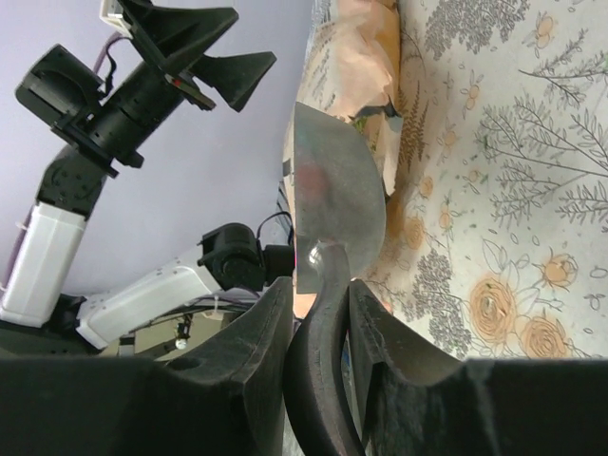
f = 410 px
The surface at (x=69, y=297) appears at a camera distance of 24in.
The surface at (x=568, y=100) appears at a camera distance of 8in.
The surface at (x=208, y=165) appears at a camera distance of 33in.
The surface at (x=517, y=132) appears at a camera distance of 9in.
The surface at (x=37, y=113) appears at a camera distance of 17in.
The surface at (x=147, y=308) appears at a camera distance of 23in.
